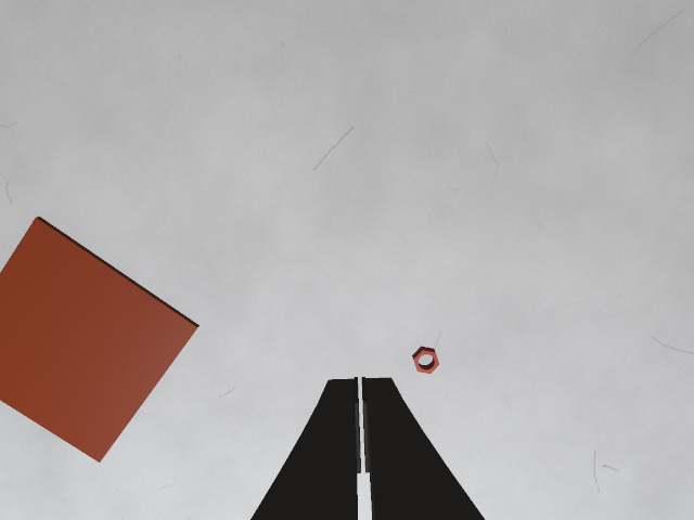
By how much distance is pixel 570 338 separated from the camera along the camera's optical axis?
247 mm

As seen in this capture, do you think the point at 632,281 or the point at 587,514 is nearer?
the point at 632,281

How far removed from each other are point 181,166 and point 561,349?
0.569 feet

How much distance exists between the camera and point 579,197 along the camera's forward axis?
9.22 inches

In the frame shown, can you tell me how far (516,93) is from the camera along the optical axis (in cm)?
22.6

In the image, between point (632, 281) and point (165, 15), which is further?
point (632, 281)

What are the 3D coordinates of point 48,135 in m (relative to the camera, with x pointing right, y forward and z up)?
(-0.116, 0.229, 0.048)

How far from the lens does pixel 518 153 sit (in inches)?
9.07

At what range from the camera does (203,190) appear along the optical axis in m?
0.233

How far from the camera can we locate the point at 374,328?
246 mm

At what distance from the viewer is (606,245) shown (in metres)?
0.238

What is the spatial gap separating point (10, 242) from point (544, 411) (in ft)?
0.768

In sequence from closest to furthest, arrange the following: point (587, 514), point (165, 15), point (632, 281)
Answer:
point (165, 15) → point (632, 281) → point (587, 514)

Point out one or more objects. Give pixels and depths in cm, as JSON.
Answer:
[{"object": "tile", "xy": [80, 339], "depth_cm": 24.3}, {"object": "nut", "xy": [431, 365], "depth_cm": 24.6}]

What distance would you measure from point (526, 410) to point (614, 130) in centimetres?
12.1

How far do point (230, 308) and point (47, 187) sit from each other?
86mm

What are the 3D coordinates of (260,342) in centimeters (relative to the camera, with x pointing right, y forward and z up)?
(-3.6, 24.7, -3.5)

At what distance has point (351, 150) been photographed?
0.230 m
